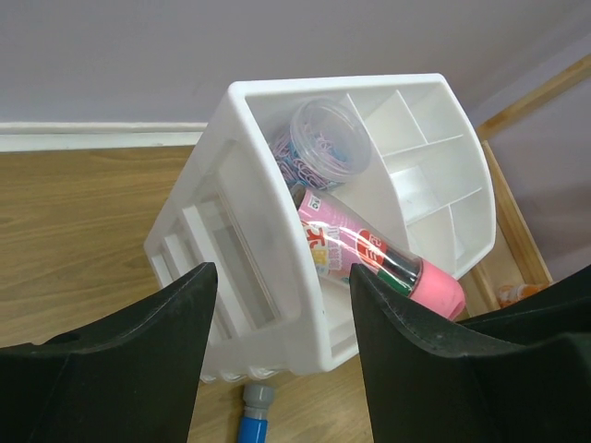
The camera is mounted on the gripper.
Q1. Which is the more distant of the spot at pixel <485, 148> and the spot at pixel <159, 229>? Reply in plain English.
A1. Probably the spot at pixel <485, 148>.

Q2. Which is closest to the camera between the spot at pixel <463, 183> and the spot at pixel <47, 111>? Reply in plain English.
A2. The nearer one is the spot at pixel <463, 183>.

Q3. Any idea how far the spot at pixel <159, 229> is from the spot at pixel <485, 148>? Report lengths in cm. Reply in plain English.
A3. Around 75.0 centimetres.

